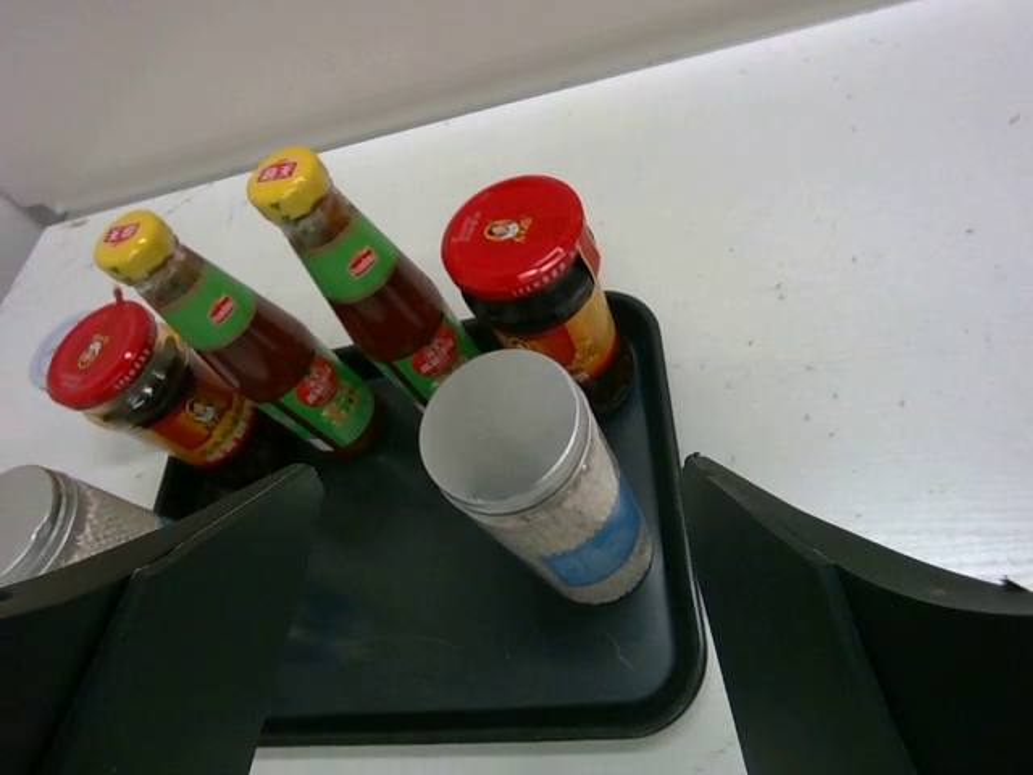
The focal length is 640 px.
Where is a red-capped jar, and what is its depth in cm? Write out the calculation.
Pixel: (518, 246)
Edge pixels: (485, 321), (598, 280)
Size in pixels = √((598 − 485)² + (321 − 280)²) = 120 px
Real size ≈ 5.3 cm
Distance = focal length × real size ÷ size in pixels = 640 × 5.3 ÷ 120 = 28.3 cm
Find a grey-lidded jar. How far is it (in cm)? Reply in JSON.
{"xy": [514, 451], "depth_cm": 20.5}
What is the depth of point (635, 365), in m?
0.38
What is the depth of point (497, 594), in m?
0.34
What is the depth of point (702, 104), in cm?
47.2
